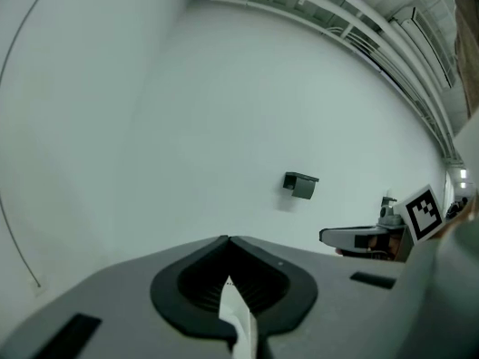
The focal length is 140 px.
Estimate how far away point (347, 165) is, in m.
0.875
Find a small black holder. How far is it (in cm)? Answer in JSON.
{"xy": [301, 183], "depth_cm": 73.6}
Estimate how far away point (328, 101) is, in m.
0.881
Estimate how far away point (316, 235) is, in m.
0.841
